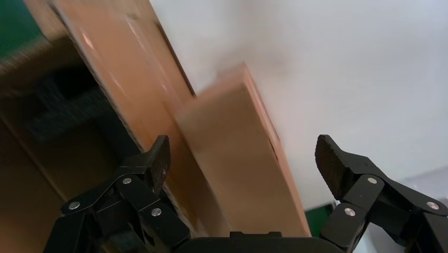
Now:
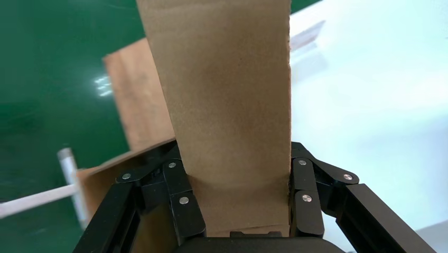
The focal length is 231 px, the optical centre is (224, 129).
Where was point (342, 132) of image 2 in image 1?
[334, 52]
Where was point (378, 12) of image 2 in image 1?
out of view
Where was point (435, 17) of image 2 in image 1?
out of view
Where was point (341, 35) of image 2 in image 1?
out of view
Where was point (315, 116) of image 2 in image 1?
[292, 27]
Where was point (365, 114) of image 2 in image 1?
[374, 19]
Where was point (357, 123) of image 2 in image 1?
[360, 36]
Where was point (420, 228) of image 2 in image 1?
[415, 177]
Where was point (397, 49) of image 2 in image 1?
out of view
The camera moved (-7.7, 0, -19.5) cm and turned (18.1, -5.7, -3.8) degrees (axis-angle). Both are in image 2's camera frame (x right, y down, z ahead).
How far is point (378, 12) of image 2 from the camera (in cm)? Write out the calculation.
Match in image 1: out of view, so can't triangulate
Depth by eye ≈ 47.4 cm
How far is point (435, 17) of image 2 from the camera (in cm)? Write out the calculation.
Match in image 1: out of view, so can't triangulate
Depth by eye ≈ 45.6 cm
